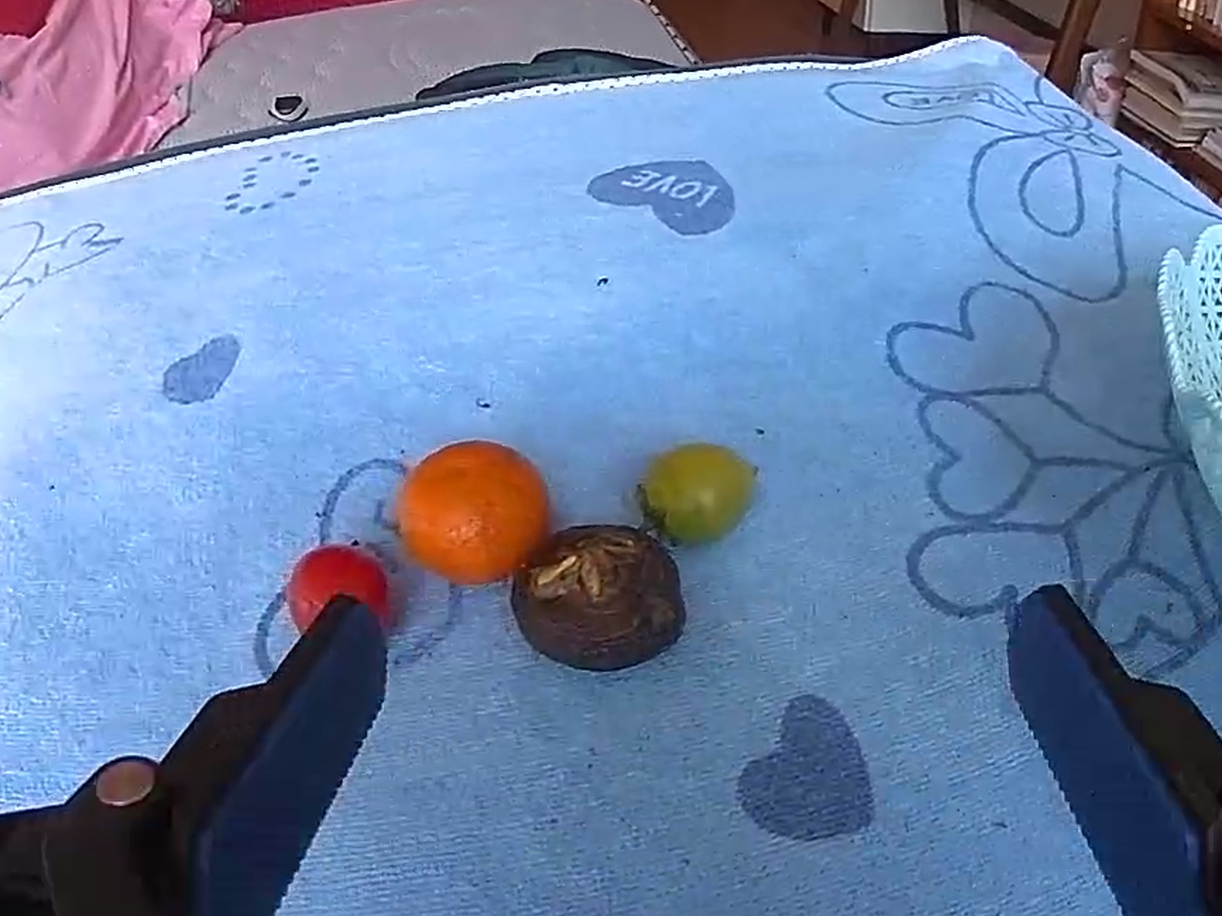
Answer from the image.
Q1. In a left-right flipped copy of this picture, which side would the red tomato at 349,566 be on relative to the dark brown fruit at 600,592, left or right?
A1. right

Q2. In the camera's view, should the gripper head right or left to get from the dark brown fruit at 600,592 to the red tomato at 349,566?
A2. left

